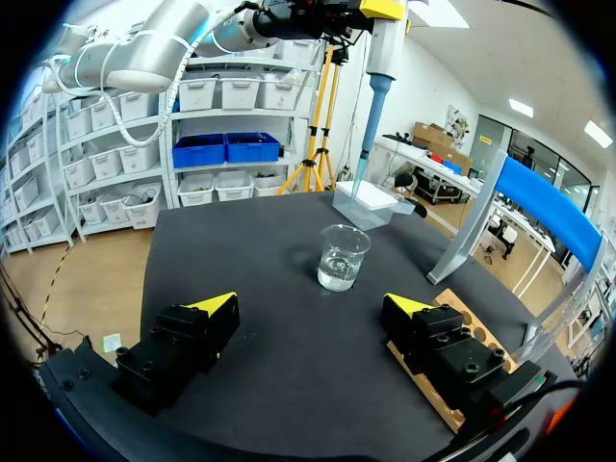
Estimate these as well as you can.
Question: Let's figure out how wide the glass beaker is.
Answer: about 5.6 centimetres

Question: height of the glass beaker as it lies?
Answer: about 8.0 centimetres

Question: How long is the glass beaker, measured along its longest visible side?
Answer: about 9.6 centimetres

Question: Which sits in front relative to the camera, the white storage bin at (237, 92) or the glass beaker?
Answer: the glass beaker

